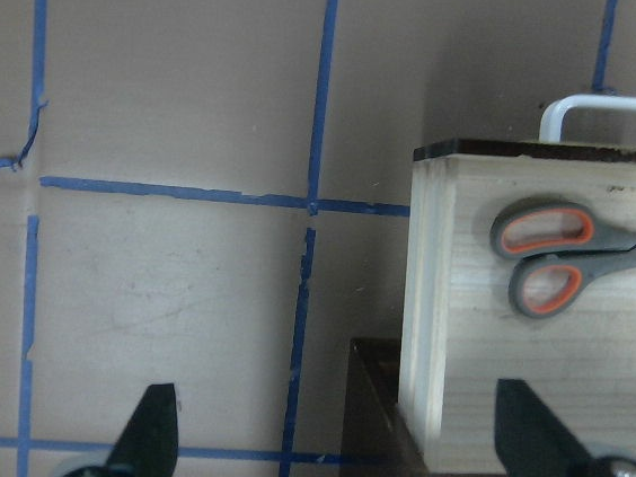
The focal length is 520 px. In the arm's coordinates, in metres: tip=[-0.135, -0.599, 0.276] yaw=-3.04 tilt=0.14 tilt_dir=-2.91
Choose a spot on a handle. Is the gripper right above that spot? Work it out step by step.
Handle: at (550, 127)
Where the gripper would land: (261, 248)
Gap right in the picture ≈ 0.220 m
Gap up in the picture ≈ 0.095 m
Picture right, in the arm's axes = (cos(yaw), sin(yaw)) = (cos(-3.04), sin(-3.04)) = (-0.995, -0.101)
Picture up, in the arm's axes = (-sin(yaw), cos(yaw)) = (0.101, -0.995)
Move = gap right · picture right + gap up · picture up = 0.220 · (-0.995, -0.101) + 0.095 · (0.101, -0.995) = (-0.209, -0.117) m
Target = tip + move = (-0.135, -0.599) + (-0.209, -0.117) = (-0.344, -0.716) m
Distance to move = √((-0.209)² + (-0.117)²) = 0.240 m
Lined up (within 0.02 m)? 0.240 ≥ 0.02, so no
